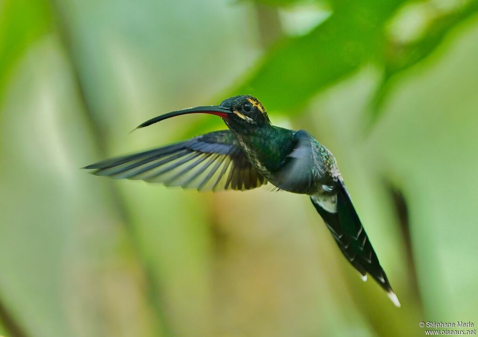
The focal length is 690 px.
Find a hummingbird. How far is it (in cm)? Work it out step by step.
Location: (256, 169)
Edge pixels: (139, 126), (399, 302)
Size in pixels = sqrt((399 - 139)^2 + (302 - 126)^2) = 314 px
Actual size: about 12.3 cm
Distance = focal length * actual size / size in pixels = 690 * 12.3 / 314 = 27.0 cm
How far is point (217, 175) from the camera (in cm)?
28.5
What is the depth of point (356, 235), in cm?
28.6
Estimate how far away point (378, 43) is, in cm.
25.9
